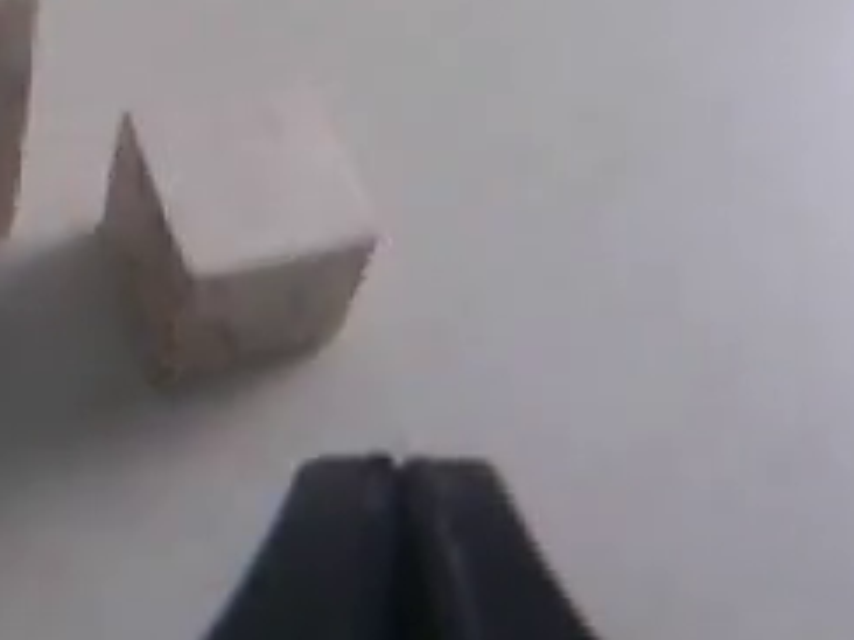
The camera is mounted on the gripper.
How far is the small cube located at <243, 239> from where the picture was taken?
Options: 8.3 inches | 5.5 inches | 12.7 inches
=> 12.7 inches
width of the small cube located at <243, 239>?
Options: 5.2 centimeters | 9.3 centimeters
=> 5.2 centimeters
